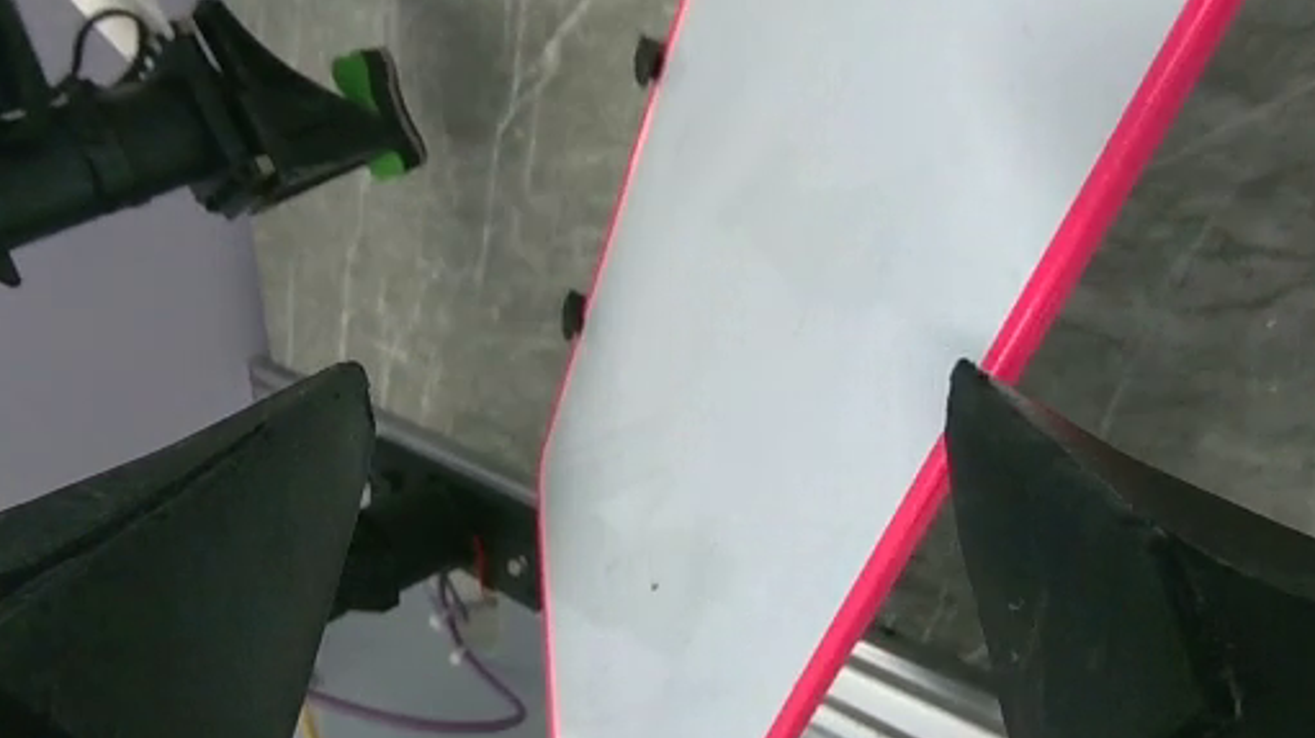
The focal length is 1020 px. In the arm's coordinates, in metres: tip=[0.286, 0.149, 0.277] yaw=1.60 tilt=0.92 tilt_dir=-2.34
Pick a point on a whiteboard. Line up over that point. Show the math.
Whiteboard: pixel (876, 243)
Going straight down, the gripper lands at: (940, 272)
Gap right in the image: about -0.026 m
Gap up in the image: about -0.001 m
Image right, in the arm's axes = (cos(yaw), sin(yaw)) = (cos(1.60), sin(1.60)) = (-0.029, 1.000)
Image up, in the arm's axes = (-sin(yaw), cos(yaw)) = (-1.000, -0.029)
Move = gap right * image right + gap up * image up = -0.026 * (-0.029, 1.000) + (-0.001) * (-1.000, -0.029) = (0.002, -0.026) m
Goal = tip + move = (0.286, 0.149) + (0.002, -0.026) = (0.288, 0.123) m
Length of the move = sqrt(0.002^2 + (-0.026)^2) = 0.026 m
Lined up before moving (within 0.02 m)? 0.026 >= 0.02, so no
